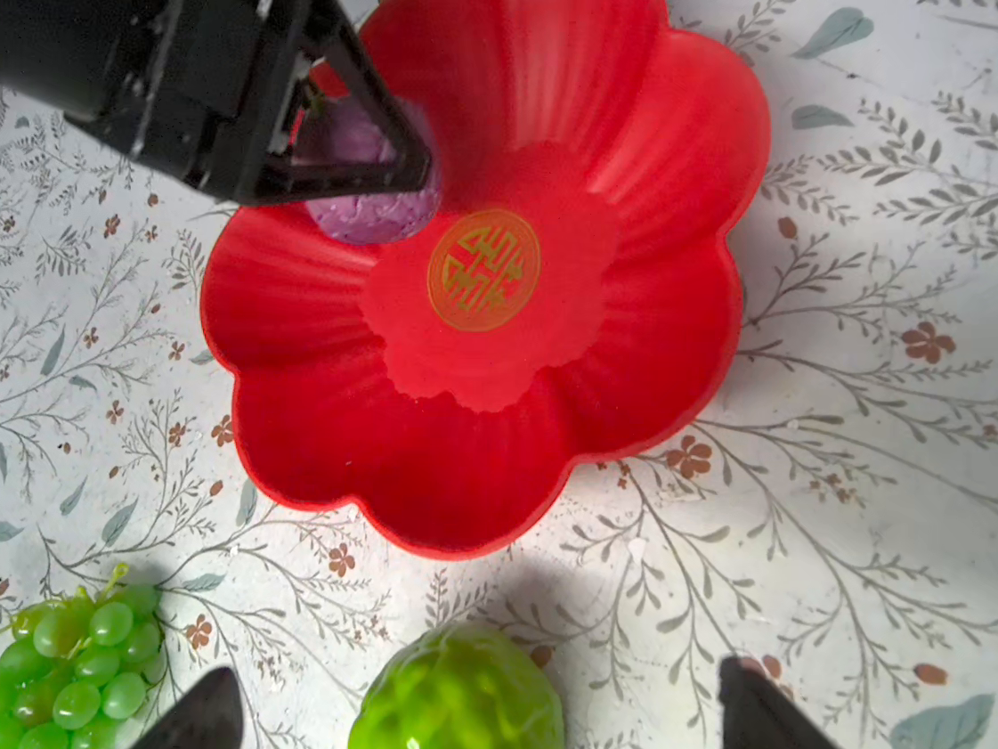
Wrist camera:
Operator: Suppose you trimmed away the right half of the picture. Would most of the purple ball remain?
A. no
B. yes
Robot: B
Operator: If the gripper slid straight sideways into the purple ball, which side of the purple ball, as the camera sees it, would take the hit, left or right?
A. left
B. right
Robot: B
